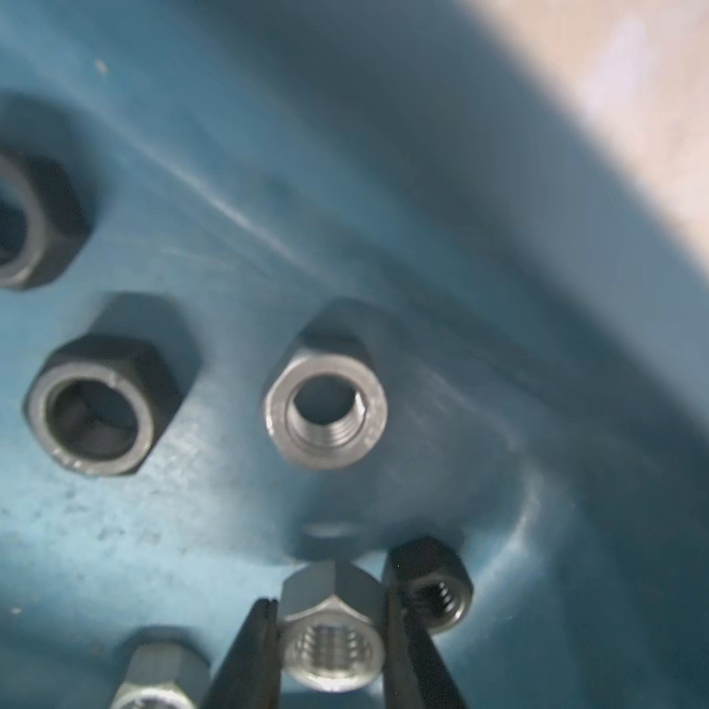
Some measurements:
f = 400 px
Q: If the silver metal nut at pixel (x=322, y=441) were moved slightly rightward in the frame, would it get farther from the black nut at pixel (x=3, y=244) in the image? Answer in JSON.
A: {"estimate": "yes"}
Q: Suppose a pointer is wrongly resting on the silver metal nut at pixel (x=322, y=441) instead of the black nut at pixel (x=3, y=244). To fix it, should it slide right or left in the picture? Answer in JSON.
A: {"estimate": "left"}
